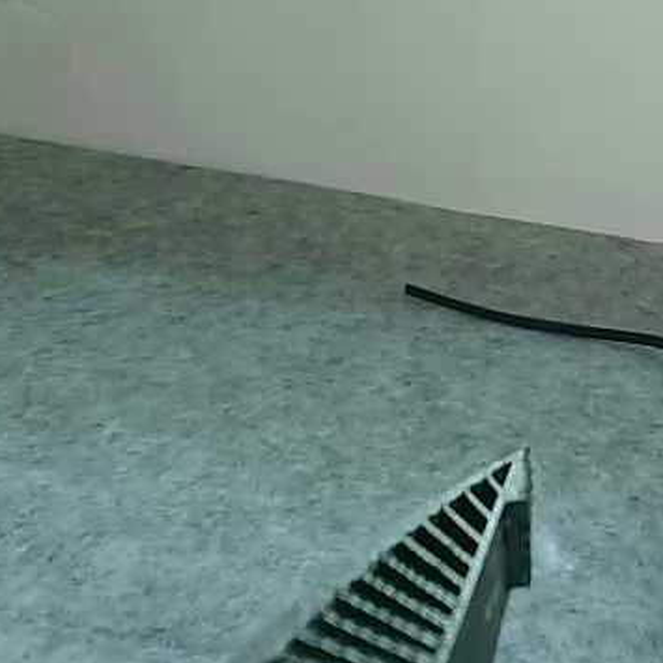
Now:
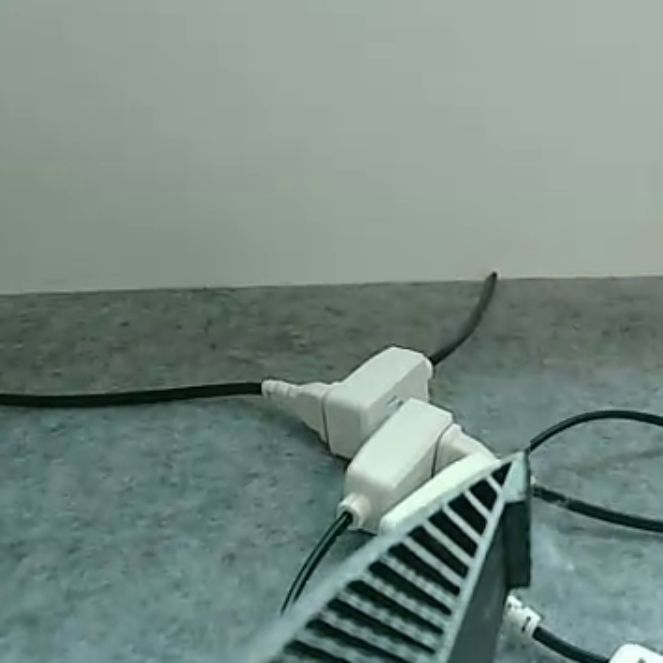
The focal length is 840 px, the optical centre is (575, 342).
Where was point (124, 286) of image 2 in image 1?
[552, 222]
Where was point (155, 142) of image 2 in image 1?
[613, 95]
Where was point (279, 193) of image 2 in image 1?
out of view
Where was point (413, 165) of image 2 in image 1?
out of view
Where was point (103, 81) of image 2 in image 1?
[584, 32]
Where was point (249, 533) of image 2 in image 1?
[651, 480]
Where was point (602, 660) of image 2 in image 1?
out of view
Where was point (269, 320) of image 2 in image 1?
out of view
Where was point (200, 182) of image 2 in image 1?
[641, 137]
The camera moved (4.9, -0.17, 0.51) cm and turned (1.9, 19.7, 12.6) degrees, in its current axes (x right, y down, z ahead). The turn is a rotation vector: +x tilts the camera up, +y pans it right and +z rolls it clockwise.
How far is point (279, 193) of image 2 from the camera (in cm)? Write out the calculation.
Match in image 1: out of view, so can't triangulate
Depth by eye ≈ 43.6 cm
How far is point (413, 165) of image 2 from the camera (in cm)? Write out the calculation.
Match in image 1: out of view, so can't triangulate
Depth by eye ≈ 44.9 cm
